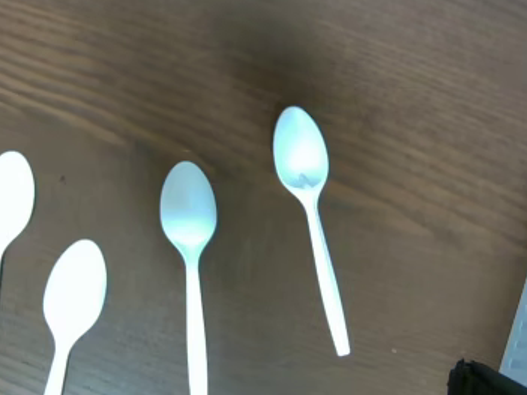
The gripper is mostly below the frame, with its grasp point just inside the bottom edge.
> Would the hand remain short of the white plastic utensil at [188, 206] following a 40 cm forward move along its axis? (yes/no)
No.
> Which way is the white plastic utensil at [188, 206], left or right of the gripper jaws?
Left!
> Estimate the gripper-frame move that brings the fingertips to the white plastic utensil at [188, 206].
Left: 1.6 cm, down: 6.5 cm, forward: 22.3 cm.
